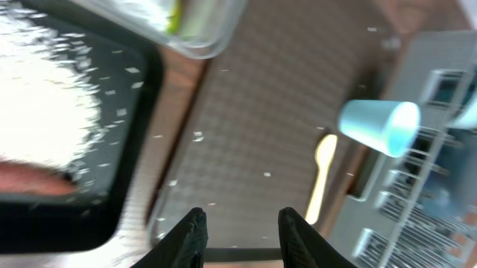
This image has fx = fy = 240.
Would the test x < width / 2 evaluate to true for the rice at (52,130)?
yes
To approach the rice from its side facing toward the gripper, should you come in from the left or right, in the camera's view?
right
